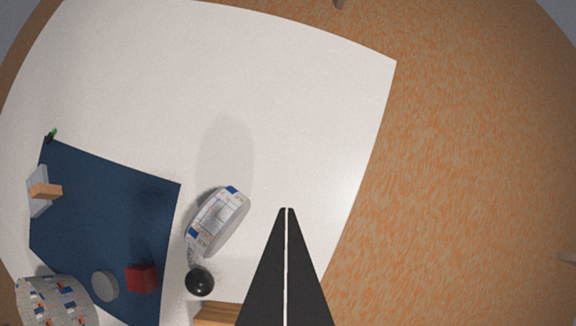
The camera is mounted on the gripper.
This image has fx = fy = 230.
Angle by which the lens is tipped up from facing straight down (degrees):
9
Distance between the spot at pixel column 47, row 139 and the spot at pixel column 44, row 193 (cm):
13.4
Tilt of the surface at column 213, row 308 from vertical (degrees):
0
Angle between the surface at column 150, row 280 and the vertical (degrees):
0
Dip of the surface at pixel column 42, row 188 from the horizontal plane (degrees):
90
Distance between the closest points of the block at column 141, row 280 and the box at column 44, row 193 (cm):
21.7
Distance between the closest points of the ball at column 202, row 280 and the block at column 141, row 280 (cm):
5.8
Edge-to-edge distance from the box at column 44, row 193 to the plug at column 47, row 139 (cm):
10.2
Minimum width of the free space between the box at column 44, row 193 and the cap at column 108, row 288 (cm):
16.3
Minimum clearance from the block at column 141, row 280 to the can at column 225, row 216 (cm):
9.2
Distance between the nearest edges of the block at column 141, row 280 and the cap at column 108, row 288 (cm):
5.0
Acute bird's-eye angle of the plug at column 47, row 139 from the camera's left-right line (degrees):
39
